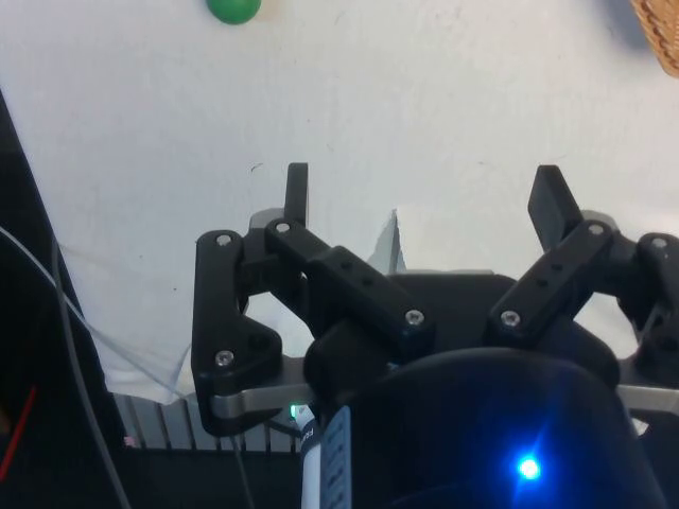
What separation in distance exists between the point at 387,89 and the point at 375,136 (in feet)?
0.165

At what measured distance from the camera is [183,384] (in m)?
0.891

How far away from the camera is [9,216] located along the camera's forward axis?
2.816ft

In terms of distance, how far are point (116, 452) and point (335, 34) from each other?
0.785m

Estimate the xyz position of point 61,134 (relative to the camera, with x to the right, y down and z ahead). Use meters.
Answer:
(-0.270, -0.127, 0.627)

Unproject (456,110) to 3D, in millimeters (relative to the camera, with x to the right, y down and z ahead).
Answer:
(107, -144, 601)

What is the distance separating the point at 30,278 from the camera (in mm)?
1094

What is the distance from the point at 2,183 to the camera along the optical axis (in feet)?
2.727

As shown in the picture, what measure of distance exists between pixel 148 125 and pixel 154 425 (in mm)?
554

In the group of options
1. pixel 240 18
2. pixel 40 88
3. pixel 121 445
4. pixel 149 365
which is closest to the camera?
pixel 240 18

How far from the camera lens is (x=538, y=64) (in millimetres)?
568

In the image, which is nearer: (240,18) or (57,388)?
(240,18)

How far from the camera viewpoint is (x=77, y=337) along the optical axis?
86.8 centimetres

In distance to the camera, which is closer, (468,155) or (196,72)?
(196,72)

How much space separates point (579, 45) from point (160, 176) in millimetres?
414

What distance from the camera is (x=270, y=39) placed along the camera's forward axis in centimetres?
55.6

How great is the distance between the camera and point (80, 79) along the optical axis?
1.922 feet

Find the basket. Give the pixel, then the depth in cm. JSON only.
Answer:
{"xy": [660, 25], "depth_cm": 48.9}
